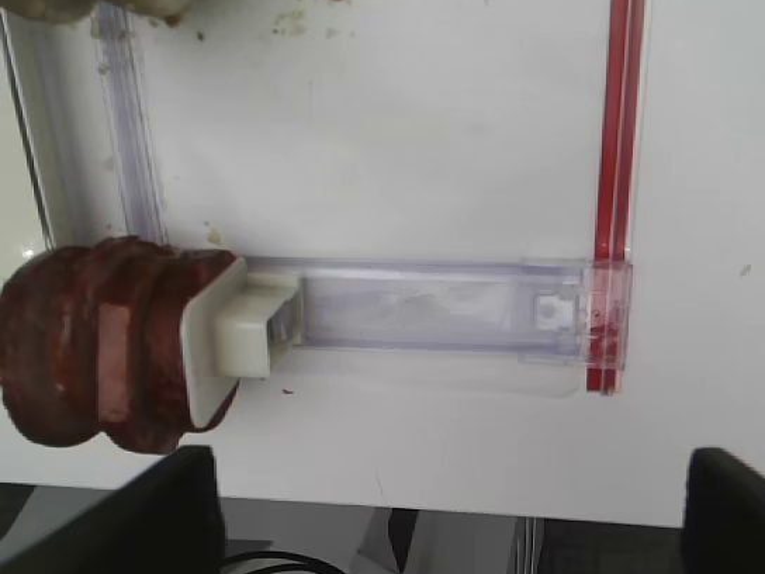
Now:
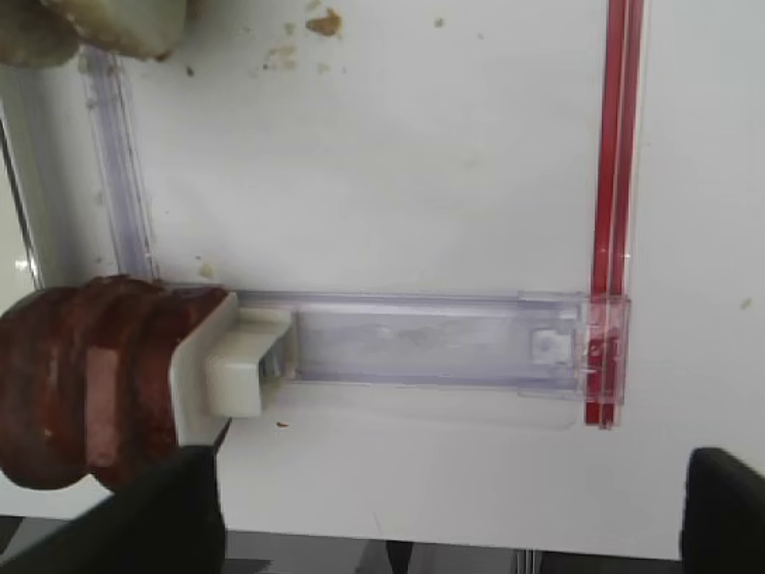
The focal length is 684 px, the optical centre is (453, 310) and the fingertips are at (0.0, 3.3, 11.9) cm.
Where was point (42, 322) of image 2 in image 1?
[56, 278]
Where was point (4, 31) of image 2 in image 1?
out of view
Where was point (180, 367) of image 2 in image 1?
[191, 325]
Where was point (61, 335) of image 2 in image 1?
[73, 291]
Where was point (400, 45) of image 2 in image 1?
[409, 12]
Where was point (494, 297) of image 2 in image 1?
[498, 263]
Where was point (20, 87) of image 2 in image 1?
[34, 46]
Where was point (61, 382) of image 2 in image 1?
[74, 338]
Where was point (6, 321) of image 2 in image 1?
[20, 276]
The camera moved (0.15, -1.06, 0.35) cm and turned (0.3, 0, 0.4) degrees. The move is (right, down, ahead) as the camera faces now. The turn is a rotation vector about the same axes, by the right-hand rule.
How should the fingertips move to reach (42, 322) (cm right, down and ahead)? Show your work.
Same point in image 1: (56, 278)
Lens distortion: small
Corrected for the turn = (56, 278) rotated by (-0.3, 0, -0.4) degrees = (56, 284)
Shift in y = 284 - 322 = -38 px
Pixels from centre = 284 - 310 = -26 px
Depth = (focal length * move down - pixels from centre * move ahead) / shift = (684 * (-1.06) - (-26) * 0.35) / (-38) = (-725.04 - (-9.1)) / (-38) = -715.94 / (-38) = 18.8 cm
Right of the camera = (x - centre x) * depth / focal length = (42 - 453) * 18.8 / 684 = -11.3 cm
Down from the camera = (y - centre y) * depth / focal length = (322 - 310) * 18.8 / 684 = 0.3 cm
From the fingertips = (right, down, depth) - fingertips = (-11.3, 0.3, 18.8) - (0.0, 3.3, 11.9) = (-11.3, -3.0, 6.9) cm
Between the fingers? no
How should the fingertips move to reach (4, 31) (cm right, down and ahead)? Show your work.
Same point in image 1: out of view, so can't triangulate
Depth: about 14.6 cm
Right of the camera = (x - centre x) * depth / focal length = (4 - 453) * 14.6 / 684 = -9.6 cm
Down from the camera = (y - centre y) * depth / focal length = (31 - 310) * 14.6 / 684 = -6.0 cm
From the fingertips = (right, down, depth) - fingertips = (-9.6, -6.0, 14.6) - (0.0, 3.3, 11.9) = (-9.6, -9.3, 2.7) cm
Between the fingers? no
